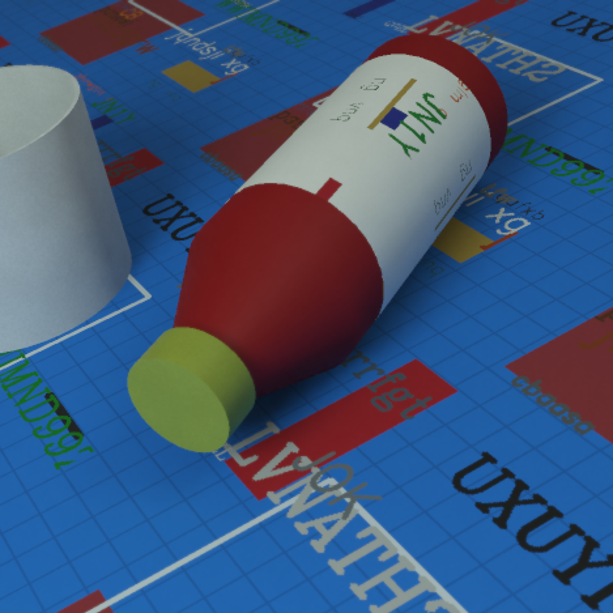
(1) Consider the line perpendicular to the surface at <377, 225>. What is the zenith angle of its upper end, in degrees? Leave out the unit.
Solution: 63
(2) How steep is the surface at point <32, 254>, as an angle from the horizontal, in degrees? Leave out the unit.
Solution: 89
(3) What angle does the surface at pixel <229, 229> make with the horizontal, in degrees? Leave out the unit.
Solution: 26
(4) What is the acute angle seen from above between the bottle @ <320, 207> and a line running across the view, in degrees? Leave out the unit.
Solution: 62
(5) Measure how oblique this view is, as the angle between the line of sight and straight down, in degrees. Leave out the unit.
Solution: 56
